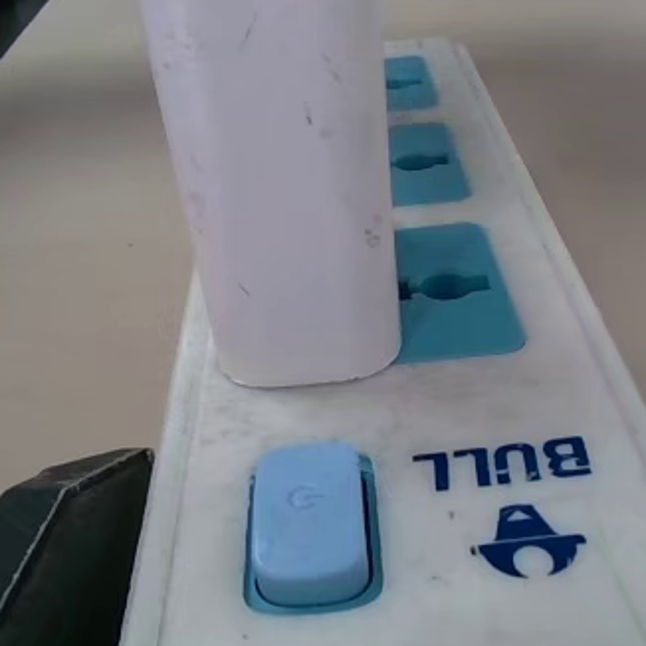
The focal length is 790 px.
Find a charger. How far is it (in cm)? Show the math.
Pixel: (280, 165)
Edge pixels: (174, 160), (389, 147)
Size in pixels = √((389 - 174)² + (160 - 147)²) = 215 px
Real size ≈ 2.1 cm
Distance from the camera = focal length · real size / size in pixels = 790 · 2.1 / 215 = 7.7 cm
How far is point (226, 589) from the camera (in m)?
0.069
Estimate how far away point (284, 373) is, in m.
0.087
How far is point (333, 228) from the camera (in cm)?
7.6
